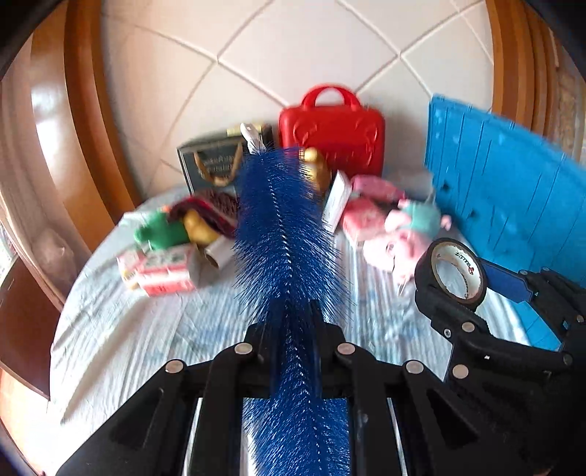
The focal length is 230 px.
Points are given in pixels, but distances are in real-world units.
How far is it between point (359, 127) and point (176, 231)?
1.628 ft

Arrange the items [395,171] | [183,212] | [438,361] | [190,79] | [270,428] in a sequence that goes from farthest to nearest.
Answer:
[395,171], [190,79], [183,212], [438,361], [270,428]

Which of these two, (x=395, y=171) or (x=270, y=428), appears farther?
(x=395, y=171)

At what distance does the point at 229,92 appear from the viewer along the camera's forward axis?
1.828 ft

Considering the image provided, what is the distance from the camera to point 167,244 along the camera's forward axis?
39.2 cm

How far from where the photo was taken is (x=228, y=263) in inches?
16.07

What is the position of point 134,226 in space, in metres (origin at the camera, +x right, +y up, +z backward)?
(-0.509, 0.067, -0.594)

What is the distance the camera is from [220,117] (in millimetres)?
612

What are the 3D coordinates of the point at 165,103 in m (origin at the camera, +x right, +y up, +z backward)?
(-0.430, 0.487, -0.557)

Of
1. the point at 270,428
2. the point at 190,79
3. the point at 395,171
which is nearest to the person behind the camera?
the point at 270,428

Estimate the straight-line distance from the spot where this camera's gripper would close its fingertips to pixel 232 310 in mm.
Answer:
231

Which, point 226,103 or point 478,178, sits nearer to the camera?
point 478,178

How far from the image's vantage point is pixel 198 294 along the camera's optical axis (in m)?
0.355

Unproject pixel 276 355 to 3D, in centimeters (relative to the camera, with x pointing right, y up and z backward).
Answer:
(-0.6, -4.1, -7.8)

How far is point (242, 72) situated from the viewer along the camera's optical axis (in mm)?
518

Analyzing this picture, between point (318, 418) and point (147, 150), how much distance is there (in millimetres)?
922

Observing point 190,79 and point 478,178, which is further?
point 190,79

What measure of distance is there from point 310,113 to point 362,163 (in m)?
0.194

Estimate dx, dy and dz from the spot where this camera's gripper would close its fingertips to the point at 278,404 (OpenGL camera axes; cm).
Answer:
(-0.6, -4.0, 4.3)

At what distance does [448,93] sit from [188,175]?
3.037 ft

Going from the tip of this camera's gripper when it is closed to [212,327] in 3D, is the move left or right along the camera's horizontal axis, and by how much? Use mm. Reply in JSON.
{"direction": "left", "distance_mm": 118}

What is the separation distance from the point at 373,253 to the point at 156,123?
80.0 cm

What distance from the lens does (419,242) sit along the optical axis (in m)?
0.348

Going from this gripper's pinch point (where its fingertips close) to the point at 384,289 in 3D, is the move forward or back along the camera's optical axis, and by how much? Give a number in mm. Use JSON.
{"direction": "forward", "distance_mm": 228}

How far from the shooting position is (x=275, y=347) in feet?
0.266

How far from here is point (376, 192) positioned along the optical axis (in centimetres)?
49.7

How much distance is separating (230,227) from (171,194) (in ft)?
1.508
